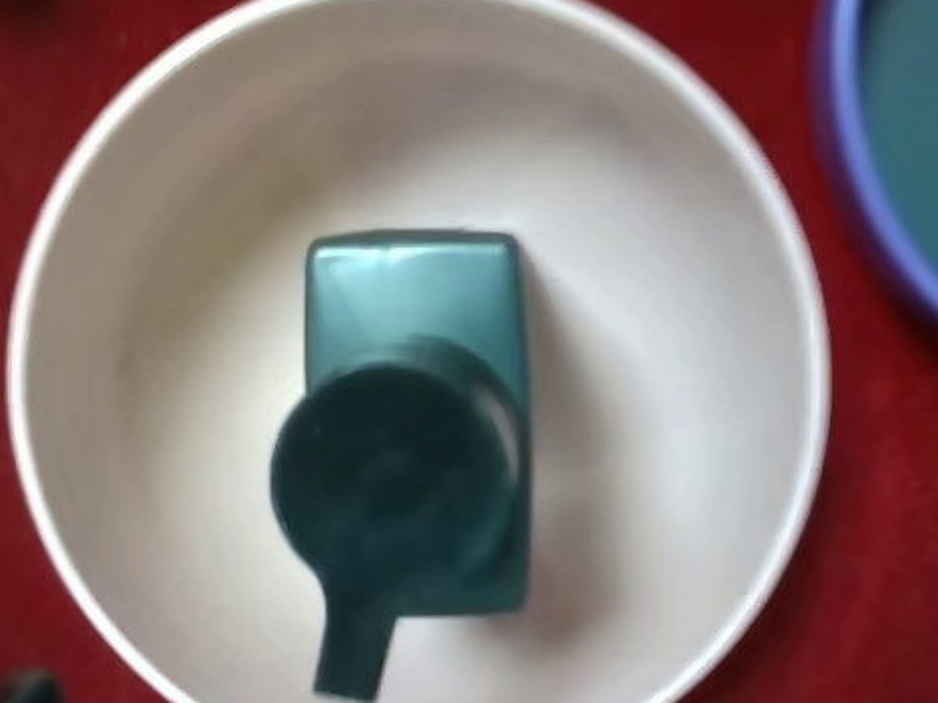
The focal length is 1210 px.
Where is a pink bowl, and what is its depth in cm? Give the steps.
Pixel: (729, 254)
Edge pixels: (39, 224), (800, 529)
Size in pixels = sqrt((800 - 39)^2 + (529 - 224)^2) = 820 px
Physical size: about 15.0 cm
Distance = focal length * physical size / size in pixels = 1210 * 15.0 / 820 = 22.1 cm
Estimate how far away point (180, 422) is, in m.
0.270
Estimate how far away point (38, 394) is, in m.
0.228
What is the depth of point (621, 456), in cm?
28.5
